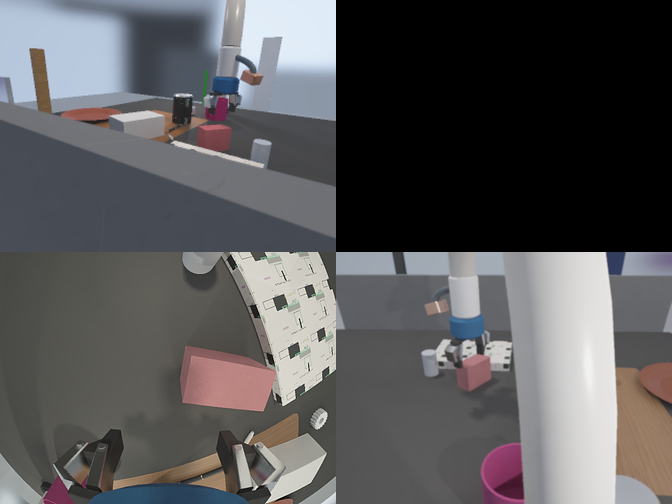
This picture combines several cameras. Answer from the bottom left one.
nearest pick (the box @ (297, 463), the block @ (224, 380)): The block.
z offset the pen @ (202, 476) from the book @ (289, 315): 3.8 in.
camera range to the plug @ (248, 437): 8.0 in.
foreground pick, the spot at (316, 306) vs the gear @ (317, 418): The spot at (316, 306).
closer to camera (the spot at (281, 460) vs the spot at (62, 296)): The spot at (62, 296).
